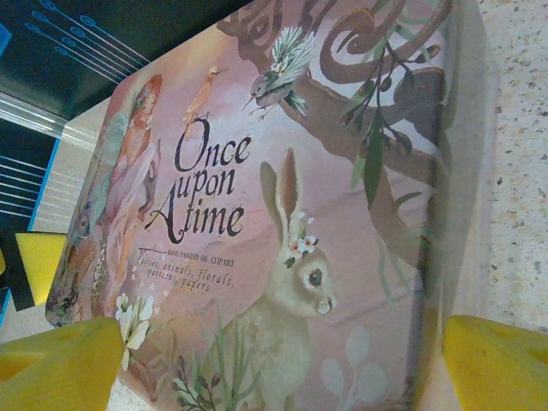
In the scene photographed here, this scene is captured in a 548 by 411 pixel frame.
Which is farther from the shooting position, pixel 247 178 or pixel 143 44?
pixel 143 44

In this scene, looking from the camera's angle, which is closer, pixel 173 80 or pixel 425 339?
pixel 425 339

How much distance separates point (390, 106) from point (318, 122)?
23mm

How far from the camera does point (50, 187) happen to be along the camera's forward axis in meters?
0.670

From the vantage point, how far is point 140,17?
0.396m

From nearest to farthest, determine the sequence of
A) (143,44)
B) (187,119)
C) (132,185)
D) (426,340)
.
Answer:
(426,340), (187,119), (132,185), (143,44)

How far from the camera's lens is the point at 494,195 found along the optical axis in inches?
5.68

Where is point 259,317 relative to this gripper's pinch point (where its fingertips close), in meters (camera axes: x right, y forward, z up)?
(-0.006, 0.008, 0.002)

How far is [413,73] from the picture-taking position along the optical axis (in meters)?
0.088

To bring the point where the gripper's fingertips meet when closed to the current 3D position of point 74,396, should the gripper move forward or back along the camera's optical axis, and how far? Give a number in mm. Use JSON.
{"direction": "back", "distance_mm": 19}

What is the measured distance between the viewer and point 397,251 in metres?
0.079

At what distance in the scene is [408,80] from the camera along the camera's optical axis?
0.290 ft

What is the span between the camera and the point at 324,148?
0.101 m

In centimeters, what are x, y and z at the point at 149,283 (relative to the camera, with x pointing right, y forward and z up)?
(-5.7, 15.0, -3.4)

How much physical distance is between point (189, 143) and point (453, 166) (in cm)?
11.5

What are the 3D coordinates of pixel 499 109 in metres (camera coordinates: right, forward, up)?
(0.103, 0.152, 0.046)

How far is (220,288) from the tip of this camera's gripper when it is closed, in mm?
32

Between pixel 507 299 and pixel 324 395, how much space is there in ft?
0.312

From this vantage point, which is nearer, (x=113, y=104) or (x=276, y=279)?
(x=276, y=279)

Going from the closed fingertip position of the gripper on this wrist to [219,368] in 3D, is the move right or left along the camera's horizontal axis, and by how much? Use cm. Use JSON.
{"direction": "left", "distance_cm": 1.9}

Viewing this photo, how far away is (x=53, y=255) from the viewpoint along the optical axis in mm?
252

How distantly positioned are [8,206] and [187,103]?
760 mm

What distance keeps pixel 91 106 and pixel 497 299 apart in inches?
29.47

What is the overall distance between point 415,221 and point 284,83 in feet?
0.237

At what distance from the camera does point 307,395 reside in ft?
0.275

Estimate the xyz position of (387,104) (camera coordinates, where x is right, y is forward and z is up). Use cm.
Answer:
(3.0, 9.1, 2.8)

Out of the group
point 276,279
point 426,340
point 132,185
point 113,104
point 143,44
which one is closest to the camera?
point 426,340
